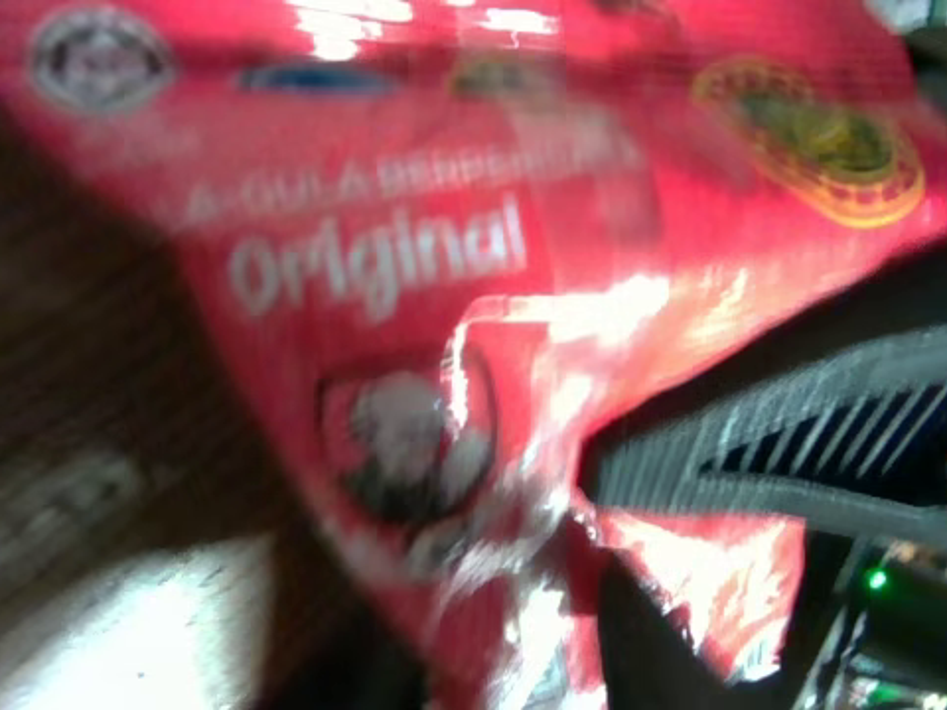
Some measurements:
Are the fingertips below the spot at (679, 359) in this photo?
Yes.

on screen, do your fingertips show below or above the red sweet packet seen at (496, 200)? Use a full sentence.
In the image, the fingertips are below the red sweet packet seen at (496, 200).

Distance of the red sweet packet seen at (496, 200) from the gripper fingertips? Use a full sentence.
The gap from the gripper tips to the red sweet packet seen at (496, 200) is around 5.8 cm.

